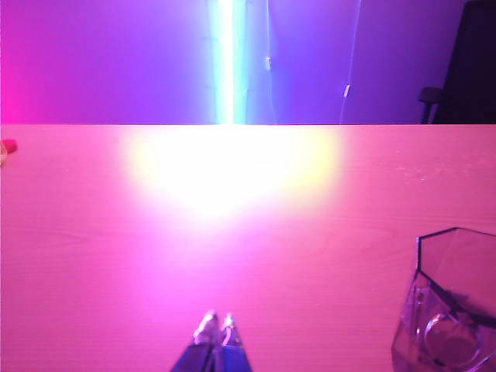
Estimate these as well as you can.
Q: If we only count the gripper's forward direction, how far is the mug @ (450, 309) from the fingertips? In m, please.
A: Roughly 0.057 meters ahead of the tips.
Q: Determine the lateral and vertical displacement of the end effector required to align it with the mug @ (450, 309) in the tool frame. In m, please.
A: Go 0.103 meters right and 0.055 meters down.
